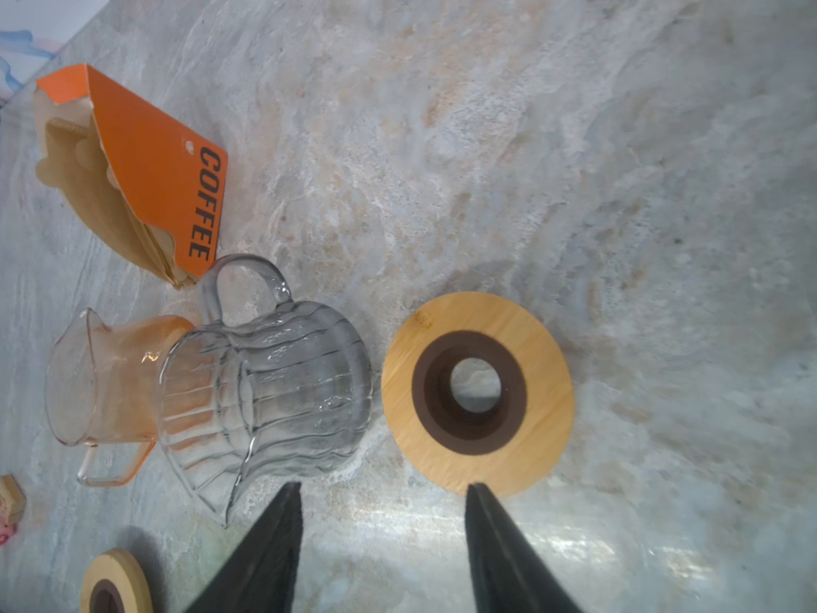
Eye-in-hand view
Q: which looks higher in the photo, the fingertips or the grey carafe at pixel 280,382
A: The grey carafe at pixel 280,382 is higher in the photo.
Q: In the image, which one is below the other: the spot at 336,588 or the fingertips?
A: The spot at 336,588 appears below the fingertips in the image.
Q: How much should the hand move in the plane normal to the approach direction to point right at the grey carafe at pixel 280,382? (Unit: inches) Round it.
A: The alignment correction needed for the grey carafe at pixel 280,382 in the gripper's frame is 2 inches to the left and 1 inch down.
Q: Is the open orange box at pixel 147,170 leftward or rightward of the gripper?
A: It's left for the open orange box at pixel 147,170.
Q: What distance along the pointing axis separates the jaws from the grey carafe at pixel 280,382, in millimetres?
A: Roughly 80 millimetres.
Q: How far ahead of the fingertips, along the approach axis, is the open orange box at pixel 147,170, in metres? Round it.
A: 0.20 metres along the approach axis.
